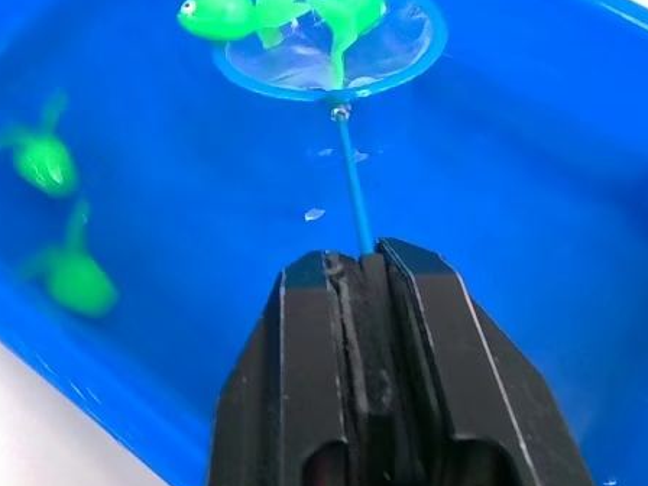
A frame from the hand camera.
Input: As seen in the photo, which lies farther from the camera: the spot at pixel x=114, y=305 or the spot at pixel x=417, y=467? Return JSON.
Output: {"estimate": "spot at pixel x=114, y=305"}
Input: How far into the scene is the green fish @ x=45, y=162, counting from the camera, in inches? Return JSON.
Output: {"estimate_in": 7.6}
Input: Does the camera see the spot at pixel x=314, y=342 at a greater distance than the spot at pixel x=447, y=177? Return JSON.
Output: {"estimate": false}
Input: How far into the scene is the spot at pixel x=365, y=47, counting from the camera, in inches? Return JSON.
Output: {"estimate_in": 7.1}
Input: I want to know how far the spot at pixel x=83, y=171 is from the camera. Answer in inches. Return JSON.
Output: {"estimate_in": 7.9}
